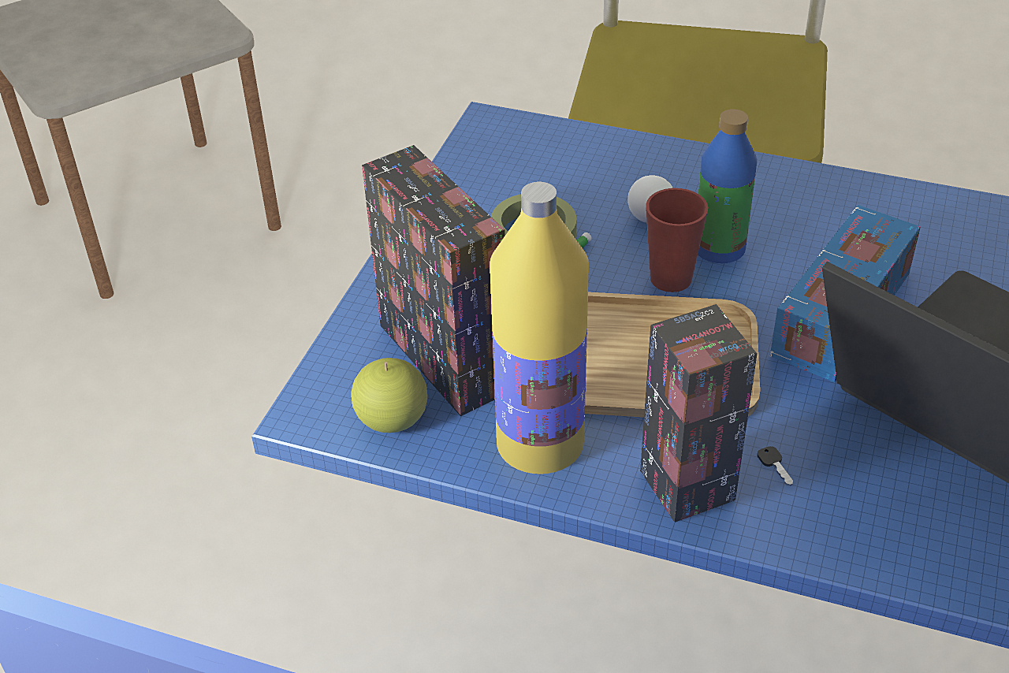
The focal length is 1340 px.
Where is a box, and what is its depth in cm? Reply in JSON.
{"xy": [696, 410], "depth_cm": 116.8}
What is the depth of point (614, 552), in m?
2.22
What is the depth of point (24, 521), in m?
2.29
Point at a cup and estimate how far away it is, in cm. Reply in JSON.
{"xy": [674, 239], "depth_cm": 144.6}
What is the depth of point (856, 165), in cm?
299.0
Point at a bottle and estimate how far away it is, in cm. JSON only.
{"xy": [539, 337], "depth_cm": 119.0}
